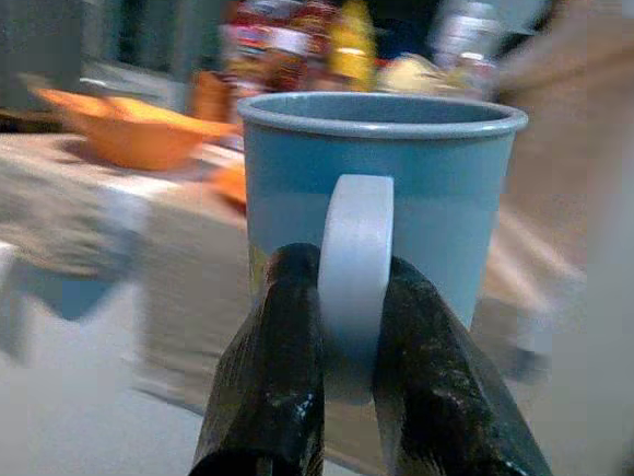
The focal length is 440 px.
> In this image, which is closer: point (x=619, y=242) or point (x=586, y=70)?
point (x=619, y=242)
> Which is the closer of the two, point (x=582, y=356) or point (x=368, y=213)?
point (x=368, y=213)
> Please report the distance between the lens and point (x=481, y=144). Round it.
10 cm
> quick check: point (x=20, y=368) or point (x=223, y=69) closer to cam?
point (x=20, y=368)
